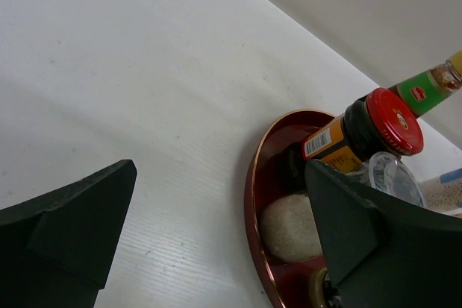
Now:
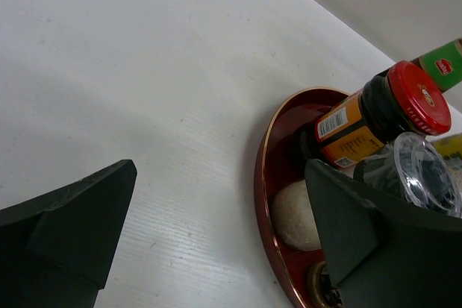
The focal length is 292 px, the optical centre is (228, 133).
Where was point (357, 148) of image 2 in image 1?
[339, 165]
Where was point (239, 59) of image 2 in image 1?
[233, 81]
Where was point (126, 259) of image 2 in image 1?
[122, 266]
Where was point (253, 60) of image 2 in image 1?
[246, 82]
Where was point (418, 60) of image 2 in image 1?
[395, 87]
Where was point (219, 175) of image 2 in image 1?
[212, 189]
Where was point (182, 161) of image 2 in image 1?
[177, 175]
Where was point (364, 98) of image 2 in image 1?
[346, 121]
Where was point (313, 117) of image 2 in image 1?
[301, 137]
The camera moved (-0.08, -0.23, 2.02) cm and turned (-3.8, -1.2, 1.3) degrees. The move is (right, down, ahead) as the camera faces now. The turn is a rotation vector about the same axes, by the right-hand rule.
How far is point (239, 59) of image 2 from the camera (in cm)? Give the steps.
Same point in image 1: (233, 81)
Lens distortion: small
Without the rotation = (233, 81) rotated by (3.8, 1.2, -1.3) degrees = (238, 61)
Parallax in y = 61 - 59 = 2 px, too small to triangulate
Depth by eye: about 34.7 cm
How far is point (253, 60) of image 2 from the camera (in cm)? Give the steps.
Same point in image 1: (246, 82)
Lens distortion: small
Without the rotation = (246, 82) rotated by (3.8, 1.2, -1.3) degrees = (251, 61)
Parallax in x = 251 - 253 = -2 px, too small to triangulate
Depth by eye: about 36.0 cm
